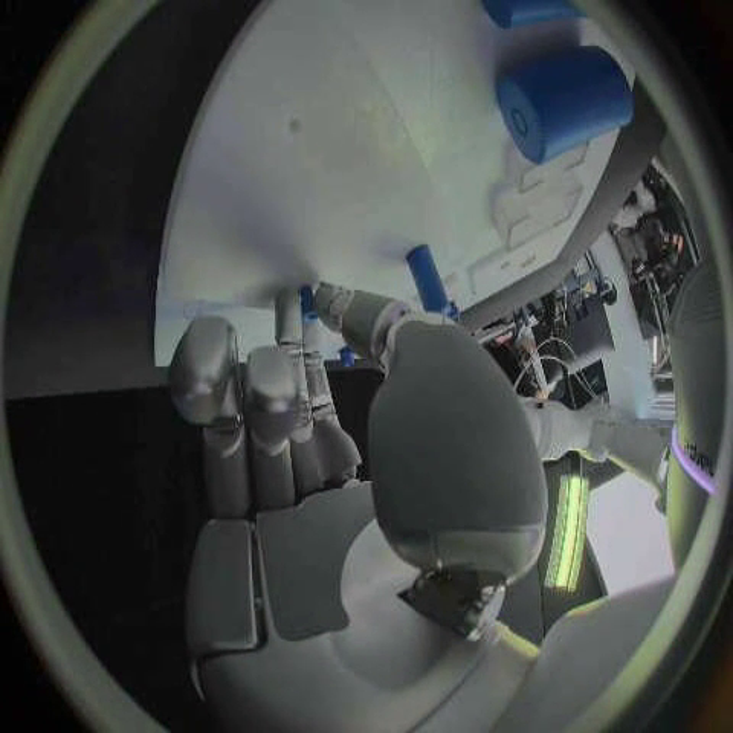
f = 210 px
Tell me how far into the scene pixel (322, 213) sits, measured from the camera.
=> That's 3.2 inches.
Give the 3D distance separating pixel (322, 213) and pixel (332, 249).
=> About 0.9 inches apart.
Is pixel (460, 161) more than 7 inches from where the picture was taken?
=> No
Farther one, pixel (266, 335) or pixel (414, 187)?
=> Probably pixel (266, 335).
For this photo, is pixel (332, 249) or pixel (336, 179) closer to the camera?
=> I'd say pixel (336, 179).
What's the range from the camera to pixel (255, 162)?
=> Somewhere near 2.0 inches.
In three-dimensional space, how far apart are pixel (255, 162) and pixel (460, 161)?
=> The distance is about 3.6 inches.
